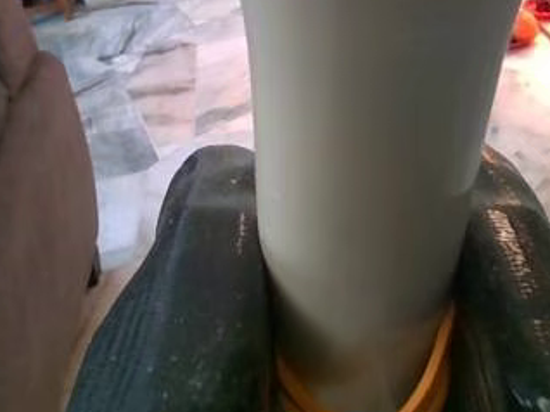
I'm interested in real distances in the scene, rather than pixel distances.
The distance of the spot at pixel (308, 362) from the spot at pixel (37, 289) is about 910 mm.
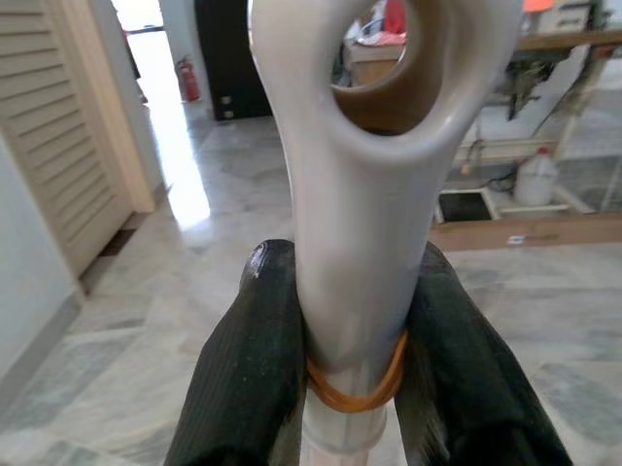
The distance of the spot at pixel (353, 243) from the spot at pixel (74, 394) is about 1228 mm.
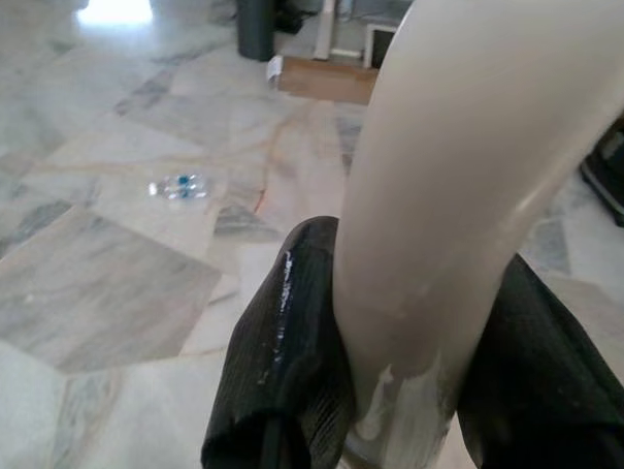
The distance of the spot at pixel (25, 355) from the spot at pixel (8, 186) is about 433 mm.
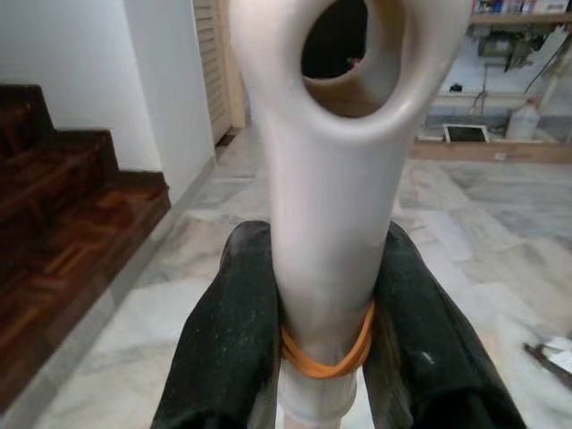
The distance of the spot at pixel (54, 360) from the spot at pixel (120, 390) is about 172 mm.
